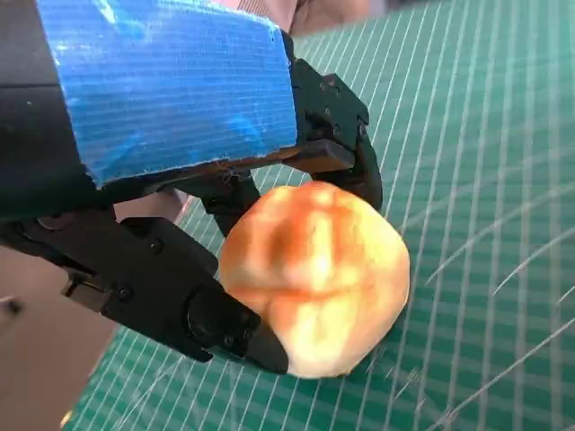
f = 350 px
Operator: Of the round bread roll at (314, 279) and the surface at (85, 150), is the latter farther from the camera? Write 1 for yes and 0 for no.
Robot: 0
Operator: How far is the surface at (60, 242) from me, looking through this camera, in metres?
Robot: 0.066 metres
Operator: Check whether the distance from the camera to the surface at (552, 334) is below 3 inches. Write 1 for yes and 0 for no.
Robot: 0
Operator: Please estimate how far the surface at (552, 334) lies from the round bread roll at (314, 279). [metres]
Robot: 0.084 metres
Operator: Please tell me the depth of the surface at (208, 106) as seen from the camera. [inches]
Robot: 2.8 inches
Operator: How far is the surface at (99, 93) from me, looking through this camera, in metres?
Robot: 0.057 metres
